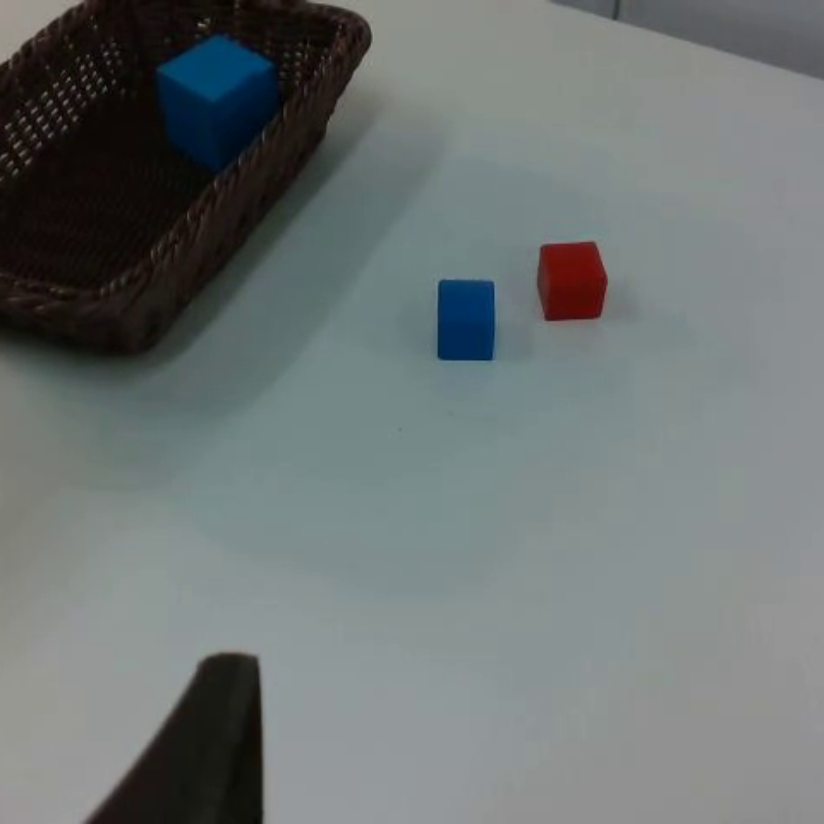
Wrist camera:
(1) width of the small blue block seen at (467, 301)? A rough figure will do. Write numbers in words.
Solution: Three centimetres
(2) Give the true size of the small blue block seen at (467, 301) along its longest axis. A rough figure will do. Write numbers in words.
Solution: Four centimetres
(3) I need the width of the small red block seen at (570, 266). A rough figure will do. Write numbers in words.
Solution: Three centimetres
